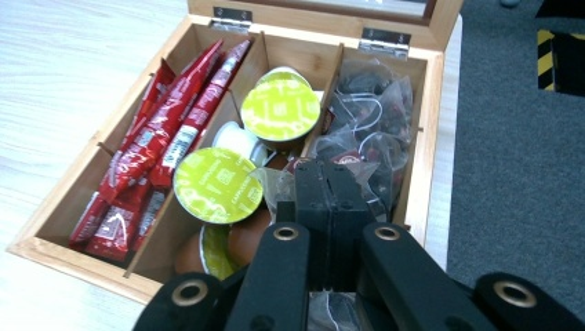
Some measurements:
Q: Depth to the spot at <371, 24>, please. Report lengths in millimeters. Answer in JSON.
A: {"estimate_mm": 236}
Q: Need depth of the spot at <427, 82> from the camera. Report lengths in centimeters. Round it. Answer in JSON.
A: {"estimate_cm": 22}
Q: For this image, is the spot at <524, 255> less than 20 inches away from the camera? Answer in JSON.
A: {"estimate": false}
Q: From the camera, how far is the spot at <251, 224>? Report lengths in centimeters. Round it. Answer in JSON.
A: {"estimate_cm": 19}
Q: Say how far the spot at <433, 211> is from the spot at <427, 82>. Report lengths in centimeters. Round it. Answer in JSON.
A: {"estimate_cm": 10}
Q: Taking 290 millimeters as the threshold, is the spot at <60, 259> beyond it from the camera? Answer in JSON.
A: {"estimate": false}
